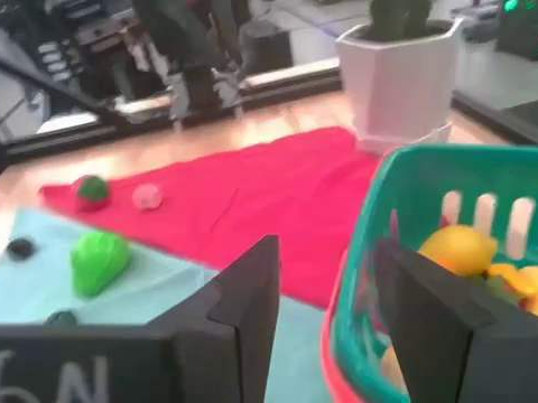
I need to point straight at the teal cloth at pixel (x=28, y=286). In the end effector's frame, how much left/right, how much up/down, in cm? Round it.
Left: 28 centimetres / down: 15 centimetres
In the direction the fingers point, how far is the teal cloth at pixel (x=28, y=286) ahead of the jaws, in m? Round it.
Roughly 0.21 metres
